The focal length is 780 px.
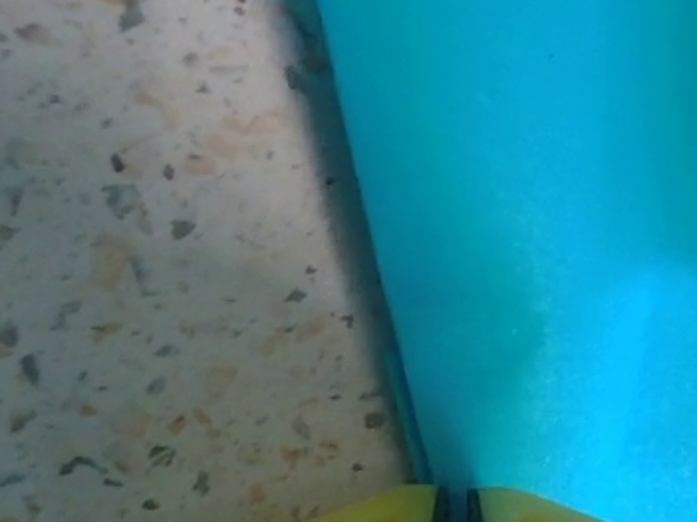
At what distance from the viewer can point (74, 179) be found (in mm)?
76

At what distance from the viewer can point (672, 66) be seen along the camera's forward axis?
0.09 m

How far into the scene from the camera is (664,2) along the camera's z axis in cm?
8.9

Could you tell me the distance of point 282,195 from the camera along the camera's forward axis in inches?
3.30

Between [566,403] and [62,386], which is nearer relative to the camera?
[62,386]

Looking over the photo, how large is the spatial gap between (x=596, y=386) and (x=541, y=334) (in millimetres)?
12

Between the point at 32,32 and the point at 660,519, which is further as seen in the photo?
the point at 660,519

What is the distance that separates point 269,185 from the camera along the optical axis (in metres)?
0.08

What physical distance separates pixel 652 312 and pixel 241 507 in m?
0.06

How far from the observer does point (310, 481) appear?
9.2cm

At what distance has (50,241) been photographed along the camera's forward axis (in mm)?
76

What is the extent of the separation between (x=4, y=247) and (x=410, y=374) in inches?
1.74

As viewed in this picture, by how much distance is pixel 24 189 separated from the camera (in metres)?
0.07

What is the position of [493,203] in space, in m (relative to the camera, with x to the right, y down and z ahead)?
(0.017, -0.007, 0.089)

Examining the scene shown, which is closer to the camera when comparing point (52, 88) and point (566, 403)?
point (52, 88)

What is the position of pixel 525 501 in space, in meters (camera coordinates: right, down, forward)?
(0.019, 0.026, 0.082)

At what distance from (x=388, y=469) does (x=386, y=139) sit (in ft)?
0.13

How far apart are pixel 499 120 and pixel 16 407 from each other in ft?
0.19

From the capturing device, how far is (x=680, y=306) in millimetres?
101

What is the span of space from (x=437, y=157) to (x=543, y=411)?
37mm

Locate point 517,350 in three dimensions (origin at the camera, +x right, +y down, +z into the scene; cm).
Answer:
(2.1, 1.1, 9.5)
